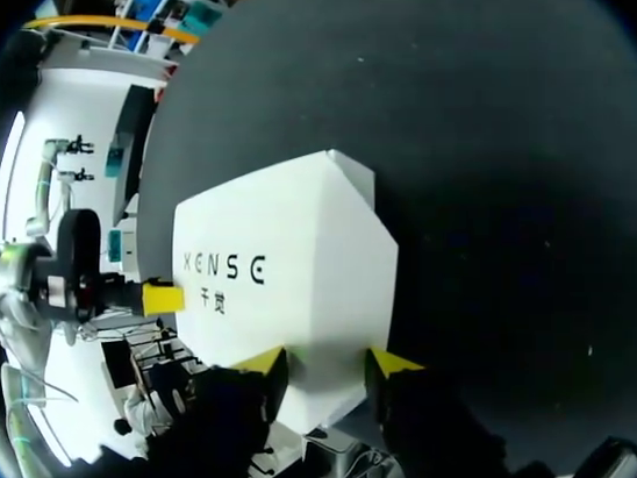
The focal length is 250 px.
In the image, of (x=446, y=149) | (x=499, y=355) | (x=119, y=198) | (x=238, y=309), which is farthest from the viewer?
(x=119, y=198)

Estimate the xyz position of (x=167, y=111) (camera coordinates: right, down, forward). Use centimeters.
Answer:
(-38.3, -33.4, 47.3)

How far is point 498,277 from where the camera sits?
0.300ft

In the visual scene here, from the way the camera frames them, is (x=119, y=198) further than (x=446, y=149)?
Yes

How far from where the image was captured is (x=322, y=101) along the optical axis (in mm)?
162

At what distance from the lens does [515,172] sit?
8.6cm

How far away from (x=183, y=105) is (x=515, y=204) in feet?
1.768

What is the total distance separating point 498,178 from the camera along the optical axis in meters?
0.092

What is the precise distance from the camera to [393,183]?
128 mm

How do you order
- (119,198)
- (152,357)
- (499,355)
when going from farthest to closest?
(152,357) → (119,198) → (499,355)

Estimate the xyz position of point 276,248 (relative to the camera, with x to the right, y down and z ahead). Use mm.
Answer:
(-20, 4, 115)

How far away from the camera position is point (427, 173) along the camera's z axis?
0.116 m

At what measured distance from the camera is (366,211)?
102 mm

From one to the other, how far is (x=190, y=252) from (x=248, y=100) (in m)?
0.168

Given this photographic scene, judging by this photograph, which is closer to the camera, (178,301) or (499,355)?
(499,355)

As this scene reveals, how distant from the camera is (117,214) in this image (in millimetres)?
1230

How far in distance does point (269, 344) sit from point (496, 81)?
0.191 metres

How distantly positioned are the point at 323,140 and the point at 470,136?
9.6cm

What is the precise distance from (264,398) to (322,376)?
0.130 feet

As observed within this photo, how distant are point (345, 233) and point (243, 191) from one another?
76 millimetres

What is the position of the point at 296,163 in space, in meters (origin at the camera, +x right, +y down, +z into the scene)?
(-0.011, -0.038, 0.117)

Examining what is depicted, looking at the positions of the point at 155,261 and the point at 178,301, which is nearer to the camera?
the point at 178,301

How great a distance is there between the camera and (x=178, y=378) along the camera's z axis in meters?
1.793
